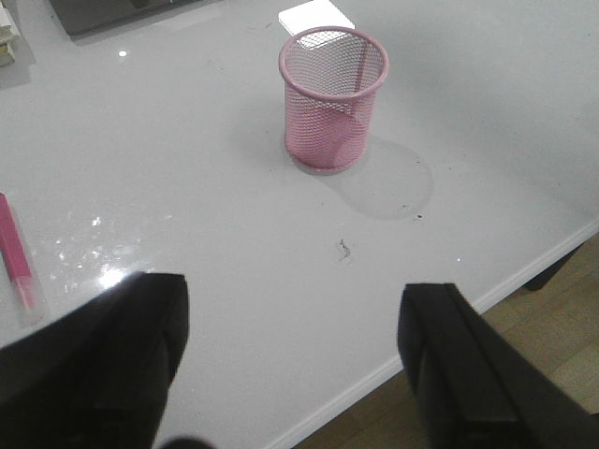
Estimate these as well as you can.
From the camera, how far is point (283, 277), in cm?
Roughly 37.2 centimeters.

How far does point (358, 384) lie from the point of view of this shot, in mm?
Roughly 328 millimeters.

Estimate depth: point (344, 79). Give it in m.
Roughly 0.420 meters.

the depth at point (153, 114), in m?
Roughly 0.470 meters.

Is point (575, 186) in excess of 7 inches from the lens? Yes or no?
Yes.

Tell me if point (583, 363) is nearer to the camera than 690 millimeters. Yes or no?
No.

